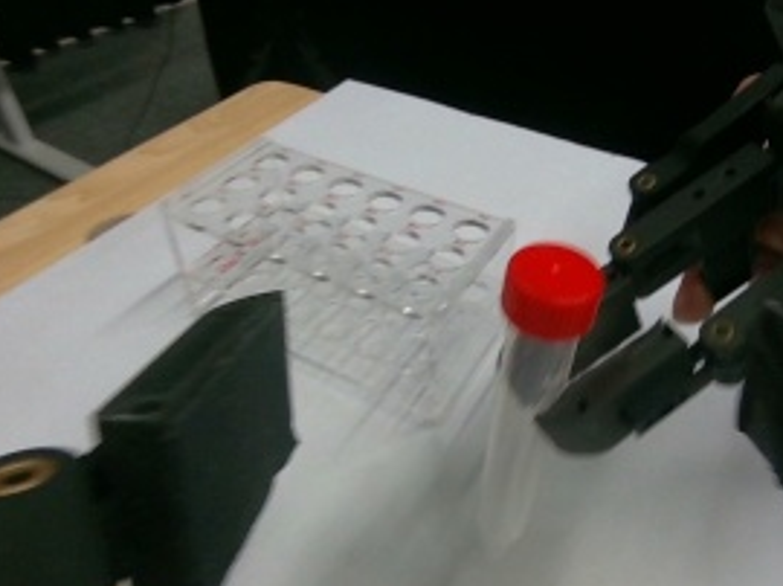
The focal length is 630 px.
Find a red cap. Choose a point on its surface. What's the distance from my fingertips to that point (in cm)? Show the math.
Where the fingertips would meet: at (511, 353), depth ≈ 11.4 cm
Red cap: at (555, 274), depth ≈ 13.2 cm
Forward = object depth − fingertip depth = 13.2 − 11.4 = 1.8 cm
Right of the fingertips ≈ 1.1 cm
Down from the fingertips ≈ -1.5 cm
Total distance = √(forward² + right² + down²) = √(1.8² + 1.1² + (-1.5)²) = 2.6 cm
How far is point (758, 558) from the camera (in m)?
0.262
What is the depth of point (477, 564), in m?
0.255
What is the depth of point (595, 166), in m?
0.481
